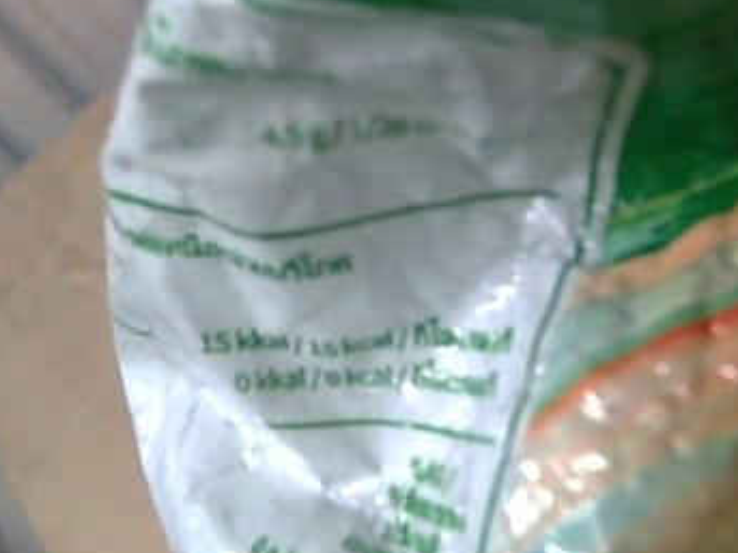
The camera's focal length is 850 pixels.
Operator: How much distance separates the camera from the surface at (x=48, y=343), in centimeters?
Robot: 59.2 cm, roughly.
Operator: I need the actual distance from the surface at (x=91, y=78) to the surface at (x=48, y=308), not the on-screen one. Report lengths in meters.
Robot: Somewhere around 0.298 m.
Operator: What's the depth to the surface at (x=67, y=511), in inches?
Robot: That's 19.5 in.
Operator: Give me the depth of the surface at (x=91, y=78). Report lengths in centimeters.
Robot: Somewhere near 82.4 cm.
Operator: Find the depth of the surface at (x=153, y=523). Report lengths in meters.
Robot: Roughly 0.458 m from the viewpoint.
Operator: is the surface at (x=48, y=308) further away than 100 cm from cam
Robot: Nope.
